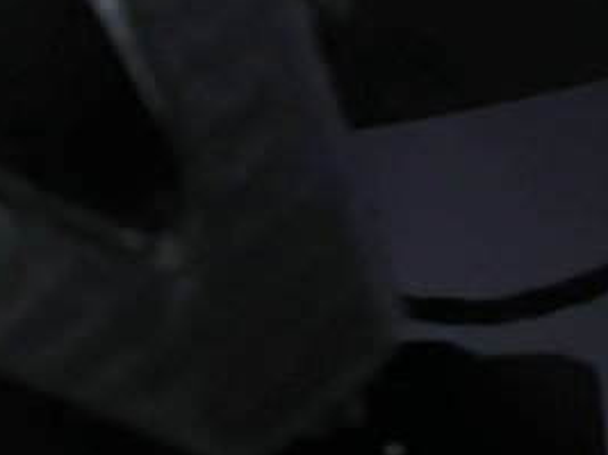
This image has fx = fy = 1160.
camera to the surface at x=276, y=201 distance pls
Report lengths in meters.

Roughly 0.067 m.

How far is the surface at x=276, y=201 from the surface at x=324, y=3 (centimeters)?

~2.1 cm

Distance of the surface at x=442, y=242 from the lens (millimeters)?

Maybe 90 mm.

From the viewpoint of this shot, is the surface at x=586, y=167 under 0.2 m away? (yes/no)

yes

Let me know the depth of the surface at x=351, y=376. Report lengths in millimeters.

73 mm from the camera.

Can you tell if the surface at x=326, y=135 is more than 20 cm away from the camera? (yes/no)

no

